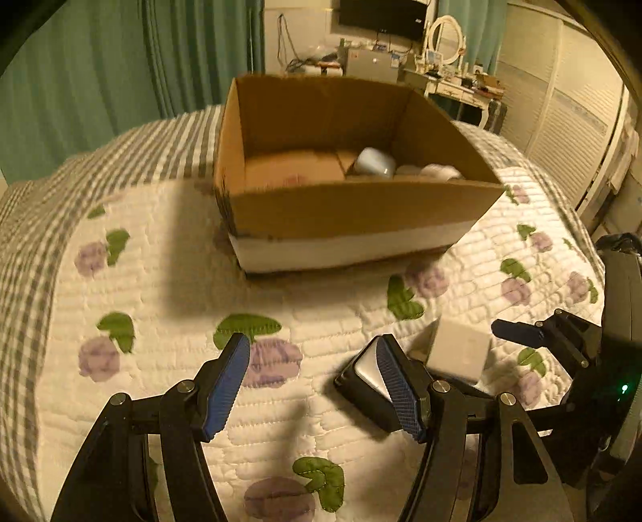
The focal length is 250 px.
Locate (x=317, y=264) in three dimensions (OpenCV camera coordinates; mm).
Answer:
(5, -8, 187)

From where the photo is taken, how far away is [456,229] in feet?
0.621

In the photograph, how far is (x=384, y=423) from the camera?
0.149 meters

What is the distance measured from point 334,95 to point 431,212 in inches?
7.24

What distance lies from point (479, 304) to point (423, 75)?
1.928m

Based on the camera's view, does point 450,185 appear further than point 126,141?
No

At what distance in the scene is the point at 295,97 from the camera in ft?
0.726

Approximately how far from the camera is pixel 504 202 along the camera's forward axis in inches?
11.15

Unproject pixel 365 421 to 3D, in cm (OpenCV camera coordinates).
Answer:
(3.9, 10.7, 15.5)

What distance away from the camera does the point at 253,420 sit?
144 millimetres

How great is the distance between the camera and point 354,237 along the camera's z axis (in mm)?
164

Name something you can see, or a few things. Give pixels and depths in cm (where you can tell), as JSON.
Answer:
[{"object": "checked cover", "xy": [32, 209]}, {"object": "power bank", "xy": [367, 384], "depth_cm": 14.5}, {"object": "floral quilt", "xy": [161, 281], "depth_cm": 18.3}, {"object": "white box", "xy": [460, 353], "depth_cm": 16.3}, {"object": "wardrobe", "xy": [570, 133]}, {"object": "dressing table", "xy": [454, 80]}]

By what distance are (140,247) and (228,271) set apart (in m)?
0.095

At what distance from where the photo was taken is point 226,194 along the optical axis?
0.365ft

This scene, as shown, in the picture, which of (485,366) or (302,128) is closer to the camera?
(485,366)

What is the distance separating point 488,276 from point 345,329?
0.174 meters

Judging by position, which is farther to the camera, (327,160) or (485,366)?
(327,160)

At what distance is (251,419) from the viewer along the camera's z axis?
144mm
